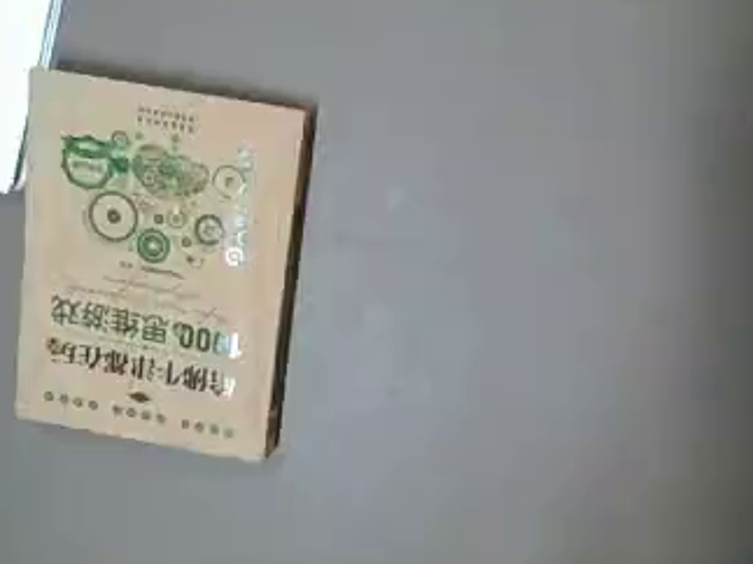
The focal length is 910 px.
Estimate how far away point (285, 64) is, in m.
0.555
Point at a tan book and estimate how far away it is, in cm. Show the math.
Location: (164, 194)
Endpoints: (135, 439), (172, 92)
Size in pixels = sqrt((172 - 135)**2 + (439 - 92)**2) = 349 px
Physical size ~ 22.8 cm
Depth = focal length * physical size / size in pixels = 910 * 22.8 / 349 = 59.4 cm
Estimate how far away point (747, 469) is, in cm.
59.1
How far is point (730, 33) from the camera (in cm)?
53.6
